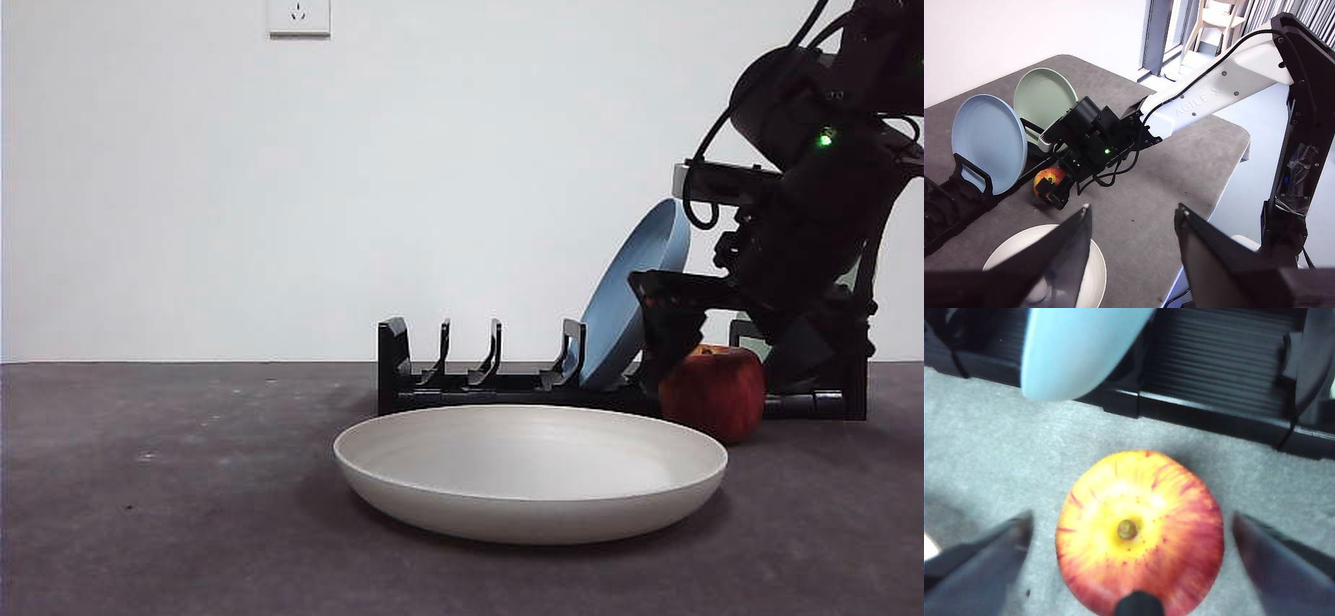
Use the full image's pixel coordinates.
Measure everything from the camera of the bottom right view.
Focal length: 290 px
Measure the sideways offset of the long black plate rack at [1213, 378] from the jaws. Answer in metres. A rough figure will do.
right 0.05 metres
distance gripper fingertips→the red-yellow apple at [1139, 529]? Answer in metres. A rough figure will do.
0.03 metres
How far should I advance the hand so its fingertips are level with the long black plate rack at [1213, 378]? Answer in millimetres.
79 millimetres
